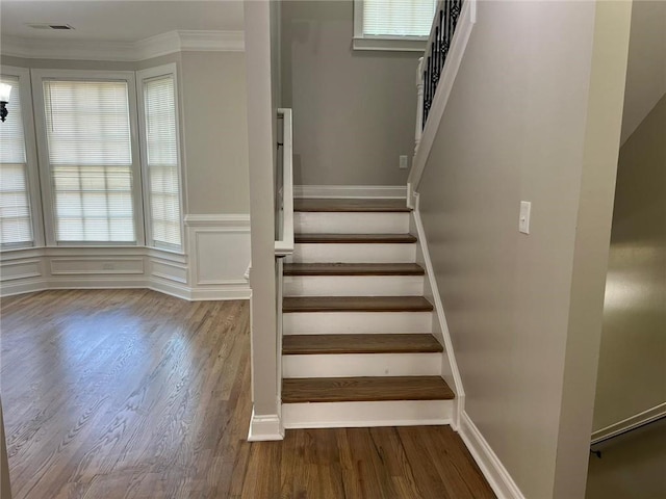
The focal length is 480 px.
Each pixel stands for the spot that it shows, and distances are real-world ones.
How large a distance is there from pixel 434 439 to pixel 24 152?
509cm

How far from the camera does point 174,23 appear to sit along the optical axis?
4324mm

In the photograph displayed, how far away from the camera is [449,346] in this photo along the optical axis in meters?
2.68

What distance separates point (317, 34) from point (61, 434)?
12.0 ft

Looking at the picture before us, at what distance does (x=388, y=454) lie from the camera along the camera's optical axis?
2.33m

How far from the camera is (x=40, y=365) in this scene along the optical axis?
3389 millimetres

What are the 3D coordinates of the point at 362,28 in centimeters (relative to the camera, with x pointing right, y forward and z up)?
(27, 433, 200)

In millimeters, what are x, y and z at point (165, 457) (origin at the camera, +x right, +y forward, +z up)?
(-800, 2297, -999)

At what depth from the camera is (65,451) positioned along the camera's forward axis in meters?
2.36

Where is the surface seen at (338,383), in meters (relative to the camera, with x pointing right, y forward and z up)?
(0.03, 2.68, -0.75)

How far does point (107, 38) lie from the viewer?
4.86 meters

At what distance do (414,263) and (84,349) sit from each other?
2.59 metres

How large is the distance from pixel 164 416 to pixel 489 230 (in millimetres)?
2006

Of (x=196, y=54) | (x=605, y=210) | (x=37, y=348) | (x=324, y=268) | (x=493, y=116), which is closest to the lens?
(x=605, y=210)

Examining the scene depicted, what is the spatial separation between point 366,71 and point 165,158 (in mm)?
2269

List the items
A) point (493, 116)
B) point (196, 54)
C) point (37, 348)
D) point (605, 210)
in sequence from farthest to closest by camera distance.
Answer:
point (196, 54)
point (37, 348)
point (493, 116)
point (605, 210)

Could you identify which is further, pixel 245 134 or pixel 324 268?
pixel 245 134

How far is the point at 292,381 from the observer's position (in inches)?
106

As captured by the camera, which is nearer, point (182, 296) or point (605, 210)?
point (605, 210)

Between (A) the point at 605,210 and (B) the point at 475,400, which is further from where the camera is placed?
(B) the point at 475,400

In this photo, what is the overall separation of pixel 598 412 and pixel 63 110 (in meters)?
5.60

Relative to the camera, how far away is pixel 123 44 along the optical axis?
4977mm

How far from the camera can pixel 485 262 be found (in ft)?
7.21
